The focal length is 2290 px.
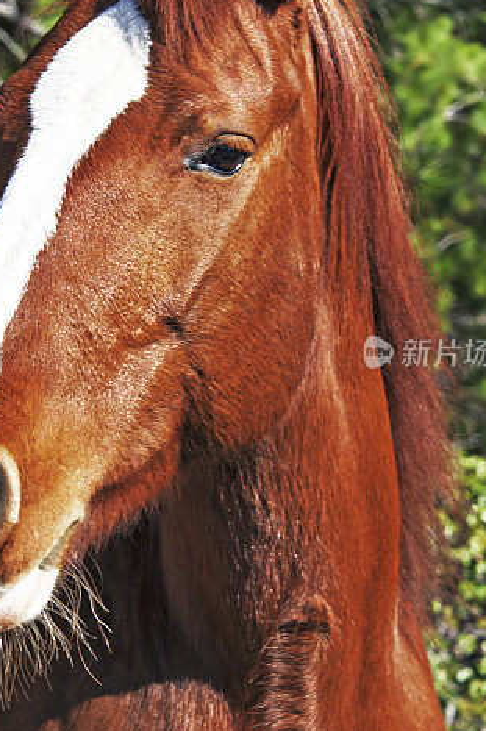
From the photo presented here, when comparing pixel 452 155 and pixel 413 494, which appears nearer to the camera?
pixel 413 494

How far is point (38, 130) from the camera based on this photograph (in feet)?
9.42

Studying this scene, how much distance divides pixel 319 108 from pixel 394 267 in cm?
35

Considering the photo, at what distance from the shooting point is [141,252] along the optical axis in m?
2.88

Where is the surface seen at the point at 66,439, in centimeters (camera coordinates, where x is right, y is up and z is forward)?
(-21, -9, 276)

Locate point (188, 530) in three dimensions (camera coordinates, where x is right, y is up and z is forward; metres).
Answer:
(-0.08, -0.25, 3.47)

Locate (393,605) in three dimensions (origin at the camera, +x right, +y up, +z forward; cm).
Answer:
(25, -40, 382)

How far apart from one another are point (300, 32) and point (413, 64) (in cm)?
824

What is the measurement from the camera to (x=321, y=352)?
342 cm

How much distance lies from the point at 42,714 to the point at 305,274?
807 millimetres

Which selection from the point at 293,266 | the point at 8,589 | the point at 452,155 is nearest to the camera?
the point at 8,589

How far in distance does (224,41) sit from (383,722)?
4.06 ft

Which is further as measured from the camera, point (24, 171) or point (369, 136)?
point (369, 136)

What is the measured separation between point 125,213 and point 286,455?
0.64m

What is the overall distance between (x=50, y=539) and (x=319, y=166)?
999 millimetres

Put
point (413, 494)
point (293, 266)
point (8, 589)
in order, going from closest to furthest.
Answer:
1. point (8, 589)
2. point (293, 266)
3. point (413, 494)

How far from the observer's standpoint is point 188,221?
295cm

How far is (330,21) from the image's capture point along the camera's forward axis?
347 centimetres

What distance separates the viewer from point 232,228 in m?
3.03

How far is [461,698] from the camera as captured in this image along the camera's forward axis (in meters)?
10.4

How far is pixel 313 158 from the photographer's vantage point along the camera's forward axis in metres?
3.38

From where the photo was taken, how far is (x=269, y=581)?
3410mm

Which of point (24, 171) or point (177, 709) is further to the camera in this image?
point (177, 709)
